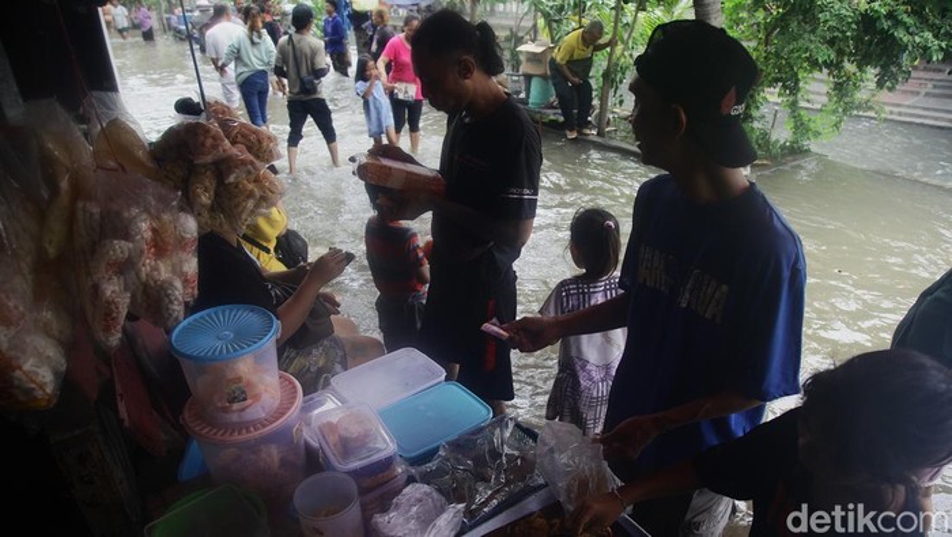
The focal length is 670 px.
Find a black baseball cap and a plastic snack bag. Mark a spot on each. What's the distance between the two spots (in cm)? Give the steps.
Black baseball cap: pixel (703, 84), depth ≈ 112.7 cm
Plastic snack bag: pixel (571, 464), depth ≈ 118.9 cm
Difference across the image ≈ 69.5 cm
Depth difference = 118.9 − 112.7 = 6.2 cm
Distance = √(difference across the image² + depth difference²) = √(69.5² + 6.2²) = 69.8 cm
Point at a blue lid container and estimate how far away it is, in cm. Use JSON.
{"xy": [230, 362], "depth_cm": 105.0}
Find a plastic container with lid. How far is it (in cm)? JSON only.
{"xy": [256, 449], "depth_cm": 112.8}
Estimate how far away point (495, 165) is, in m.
1.722
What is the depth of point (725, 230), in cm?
117.6
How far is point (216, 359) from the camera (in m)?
1.035
